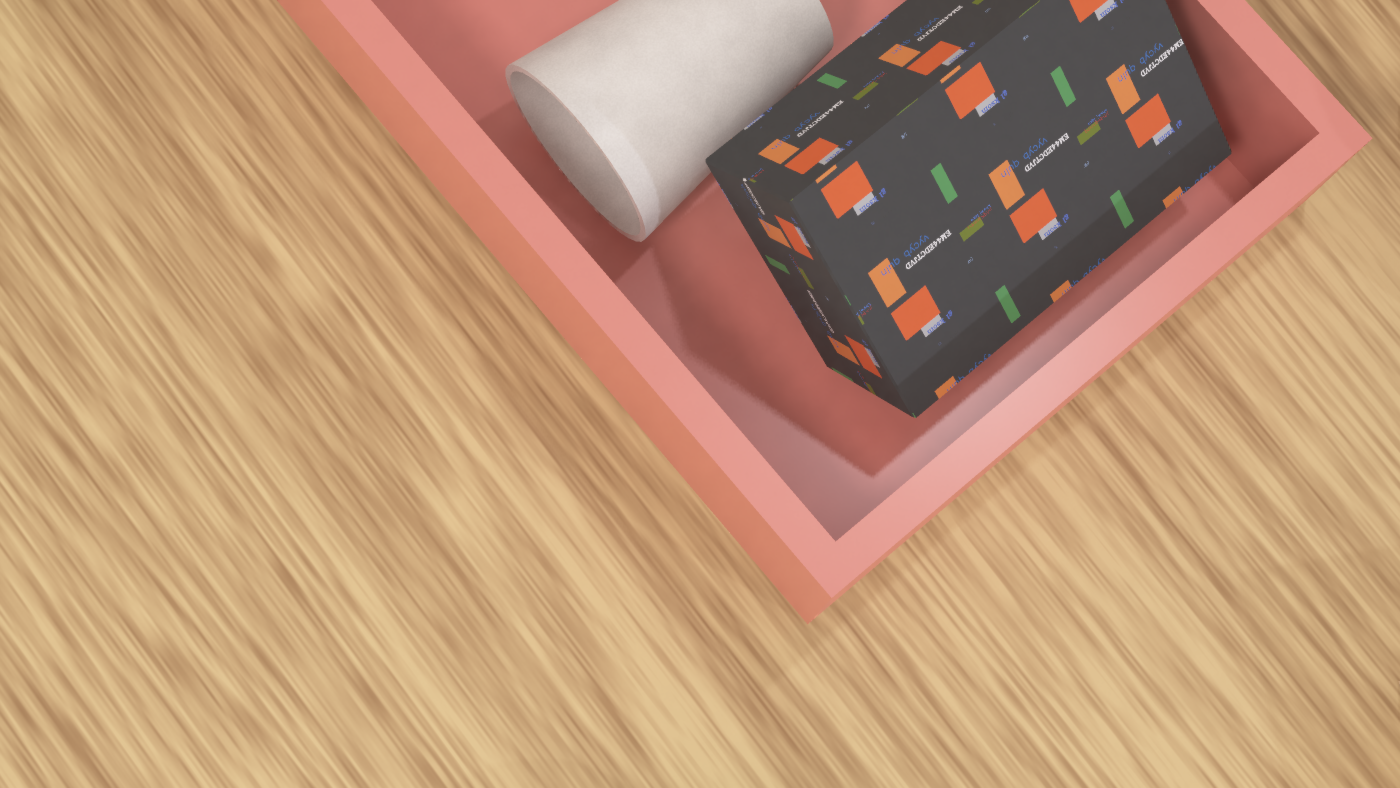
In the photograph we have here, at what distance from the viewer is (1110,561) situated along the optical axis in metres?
0.859

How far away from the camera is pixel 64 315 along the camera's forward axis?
2.803 ft

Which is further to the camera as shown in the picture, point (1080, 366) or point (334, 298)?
point (334, 298)

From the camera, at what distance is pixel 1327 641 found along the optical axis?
85.7cm

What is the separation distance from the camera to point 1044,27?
78.7 cm

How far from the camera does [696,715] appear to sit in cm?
83.7

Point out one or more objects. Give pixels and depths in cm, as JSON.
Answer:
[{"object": "cup", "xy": [660, 94], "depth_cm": 80.5}]

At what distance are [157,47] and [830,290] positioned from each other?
0.287 meters

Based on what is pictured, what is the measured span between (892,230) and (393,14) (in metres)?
0.230

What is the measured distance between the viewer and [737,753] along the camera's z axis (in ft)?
2.738

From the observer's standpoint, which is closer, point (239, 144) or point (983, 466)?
point (983, 466)

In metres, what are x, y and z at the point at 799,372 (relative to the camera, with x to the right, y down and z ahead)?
(0.038, -0.008, 0.864)

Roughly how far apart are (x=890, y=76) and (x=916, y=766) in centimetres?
25.2

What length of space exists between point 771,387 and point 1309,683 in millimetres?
230

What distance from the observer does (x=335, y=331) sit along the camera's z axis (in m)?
0.859

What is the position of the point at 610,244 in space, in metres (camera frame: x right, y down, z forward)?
(-0.034, -0.057, 0.870)

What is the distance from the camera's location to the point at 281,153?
2.865 feet
